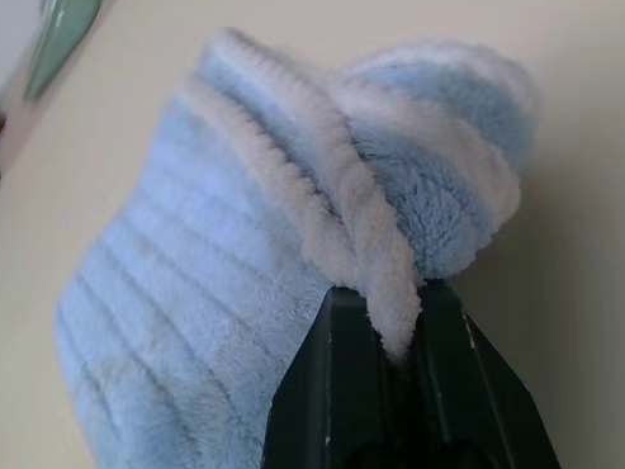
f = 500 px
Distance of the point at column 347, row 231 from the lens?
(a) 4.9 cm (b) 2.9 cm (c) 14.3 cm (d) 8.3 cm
(d)
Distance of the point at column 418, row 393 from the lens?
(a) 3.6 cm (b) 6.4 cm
(b)
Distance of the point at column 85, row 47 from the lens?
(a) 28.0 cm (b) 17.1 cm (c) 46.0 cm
(c)
